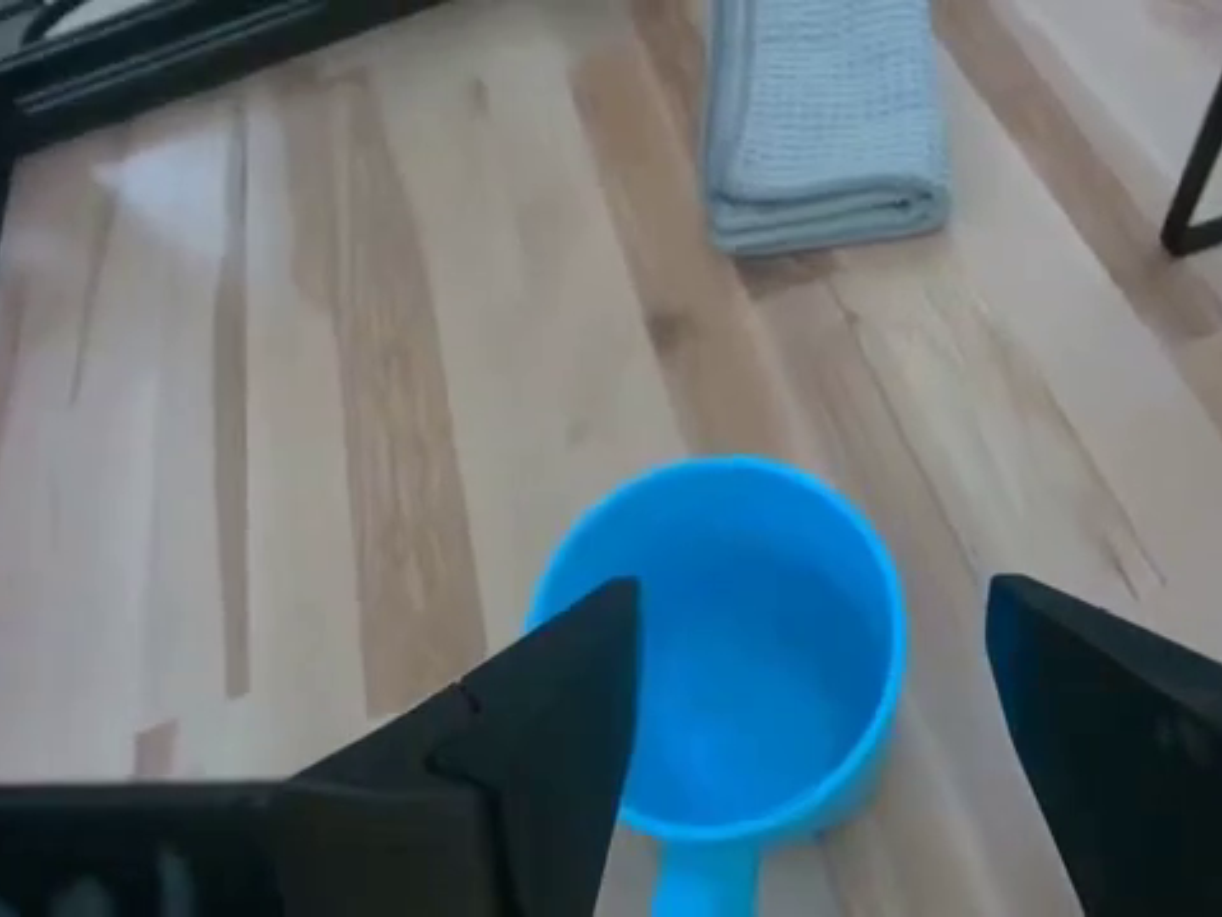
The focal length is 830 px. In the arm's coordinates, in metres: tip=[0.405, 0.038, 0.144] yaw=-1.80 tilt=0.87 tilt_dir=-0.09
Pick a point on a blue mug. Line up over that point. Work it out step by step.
Blue mug: at (759, 561)
Spot straight below the gripper: (856, 776)
Gap right in the image ≈ -0.023 m
Gap up in the image ≈ 0.053 m
Image right, in the arm's axes = (cos(yaw), sin(yaw)) = (cos(-1.80), sin(-1.80)) = (-0.227, -0.974)
Image up, in the arm's axes = (-sin(yaw), cos(yaw)) = (0.974, -0.227)
Move = gap right × image right + gap up × image up = -0.023 × (-0.227, -0.974) + 0.053 × (0.974, -0.227) = (0.057, 0.010) m
Target = tip + move = (0.405, 0.038) + (0.057, 0.010) = (0.462, 0.048) m
Length of the move = √(0.057² + 0.010²) = 0.058 m
Lined up already (within 0.02 m)? 0.058 ≥ 0.02, so no
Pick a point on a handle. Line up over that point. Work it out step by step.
Handle: at (709, 869)
Spot straight below the gripper: (856, 776)
Gap right in the image ≈ -0.031 m
Gap up in the image ≈ -0.029 m
Image right, in the arm's axes = (cos(yaw), sin(yaw)) = (cos(-1.80), sin(-1.80)) = (-0.227, -0.974)
Image up, in the arm's axes = (-sin(yaw), cos(yaw)) = (0.974, -0.227)
Move = gap right × image right + gap up × image up = -0.031 × (-0.227, -0.974) + (-0.029) × (0.974, -0.227) = (-0.021, 0.037) m
Target = tip + move = (0.405, 0.038) + (-0.021, 0.037) = (0.384, 0.075) m
Length of the move = √((-0.021)² + 0.037²) = 0.043 m
Lined up already (within 0.02 m)? 0.043 ≥ 0.02, so no
